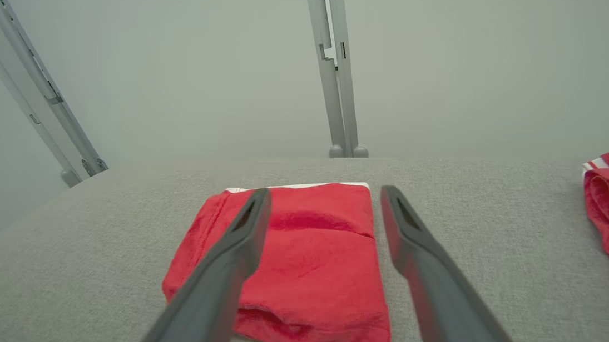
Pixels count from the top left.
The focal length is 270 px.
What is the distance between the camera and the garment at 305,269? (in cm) 20.9 cm or so.
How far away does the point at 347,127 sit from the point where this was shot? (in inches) Its depth is about 28.8 in.
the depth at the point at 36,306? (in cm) It's 28.8 cm away.
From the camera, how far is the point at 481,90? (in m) 0.576 m.
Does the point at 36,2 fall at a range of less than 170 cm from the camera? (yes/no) yes
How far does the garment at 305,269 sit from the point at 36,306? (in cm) About 30.5 cm.
